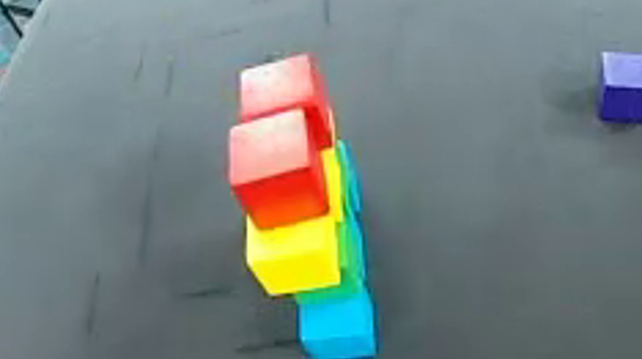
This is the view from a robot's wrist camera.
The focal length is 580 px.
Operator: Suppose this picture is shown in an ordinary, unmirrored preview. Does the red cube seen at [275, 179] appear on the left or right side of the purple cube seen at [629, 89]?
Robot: left
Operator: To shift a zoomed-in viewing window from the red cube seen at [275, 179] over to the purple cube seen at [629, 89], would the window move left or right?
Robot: right
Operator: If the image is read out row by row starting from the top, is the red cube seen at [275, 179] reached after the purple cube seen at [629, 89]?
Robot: yes
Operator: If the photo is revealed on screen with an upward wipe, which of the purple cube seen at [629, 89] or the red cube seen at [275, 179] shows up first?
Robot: the red cube
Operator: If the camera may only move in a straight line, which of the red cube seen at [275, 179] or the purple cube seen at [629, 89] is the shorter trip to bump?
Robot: the red cube
